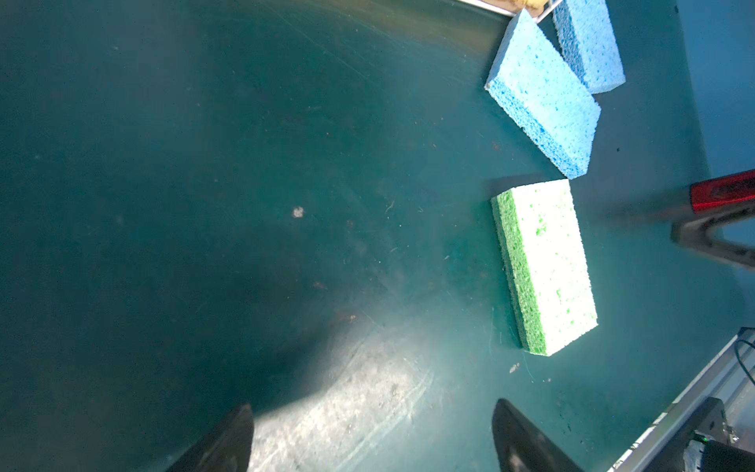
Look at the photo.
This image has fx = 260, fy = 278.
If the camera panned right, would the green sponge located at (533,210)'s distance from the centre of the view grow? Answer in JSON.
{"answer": "no"}
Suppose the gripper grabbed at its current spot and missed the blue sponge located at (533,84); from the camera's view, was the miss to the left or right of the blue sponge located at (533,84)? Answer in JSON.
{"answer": "left"}
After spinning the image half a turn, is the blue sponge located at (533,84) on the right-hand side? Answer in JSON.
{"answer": "no"}
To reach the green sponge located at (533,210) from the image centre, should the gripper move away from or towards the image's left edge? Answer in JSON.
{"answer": "away from"}
